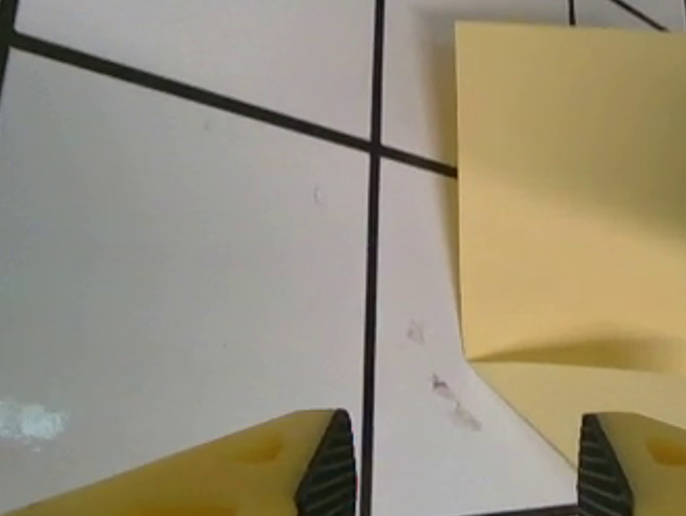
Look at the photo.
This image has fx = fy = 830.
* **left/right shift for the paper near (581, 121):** 4 cm to the right
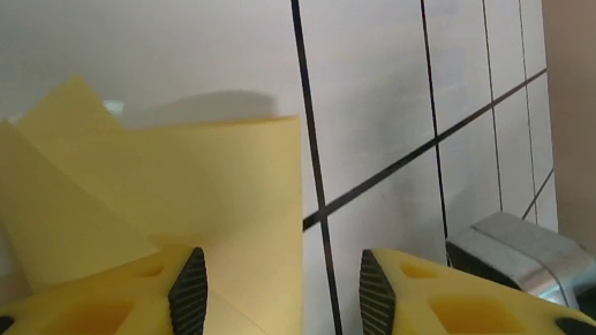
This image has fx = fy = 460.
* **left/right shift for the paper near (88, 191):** 4 cm to the left
